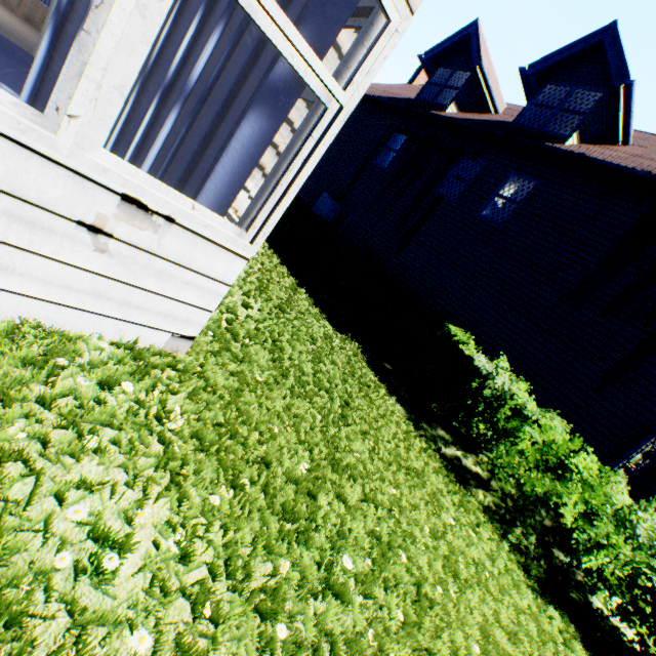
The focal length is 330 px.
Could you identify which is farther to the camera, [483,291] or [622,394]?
[483,291]

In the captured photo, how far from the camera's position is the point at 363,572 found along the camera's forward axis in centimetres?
219

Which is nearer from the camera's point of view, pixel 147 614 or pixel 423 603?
pixel 147 614

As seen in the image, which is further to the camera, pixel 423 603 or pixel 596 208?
pixel 596 208

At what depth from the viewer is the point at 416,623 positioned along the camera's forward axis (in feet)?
7.18

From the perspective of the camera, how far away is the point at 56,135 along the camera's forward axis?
1.39 m

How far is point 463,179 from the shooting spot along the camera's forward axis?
11.4 m

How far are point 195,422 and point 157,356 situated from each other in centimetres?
58

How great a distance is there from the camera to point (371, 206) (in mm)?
13867

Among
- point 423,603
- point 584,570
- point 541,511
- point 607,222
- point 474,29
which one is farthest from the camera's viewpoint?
point 474,29

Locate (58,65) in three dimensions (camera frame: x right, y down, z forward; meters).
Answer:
(-1.29, -1.26, 1.57)

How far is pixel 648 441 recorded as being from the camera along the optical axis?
689 centimetres

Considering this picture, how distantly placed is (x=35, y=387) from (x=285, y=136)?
8.63 ft

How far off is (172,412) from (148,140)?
5.37 feet

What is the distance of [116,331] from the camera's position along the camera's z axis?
205 centimetres

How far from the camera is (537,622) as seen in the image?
10.6ft

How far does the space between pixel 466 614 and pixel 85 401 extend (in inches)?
121

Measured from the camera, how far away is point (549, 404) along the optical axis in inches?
323

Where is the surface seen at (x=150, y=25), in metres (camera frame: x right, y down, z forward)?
(-0.74, -1.25, 1.36)

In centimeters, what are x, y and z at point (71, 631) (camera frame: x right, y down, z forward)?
(-84, 100, 108)

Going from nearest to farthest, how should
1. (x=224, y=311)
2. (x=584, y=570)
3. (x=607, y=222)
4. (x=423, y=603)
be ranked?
(x=423, y=603) → (x=224, y=311) → (x=584, y=570) → (x=607, y=222)

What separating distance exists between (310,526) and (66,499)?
1.34m

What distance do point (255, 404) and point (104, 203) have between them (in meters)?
1.58
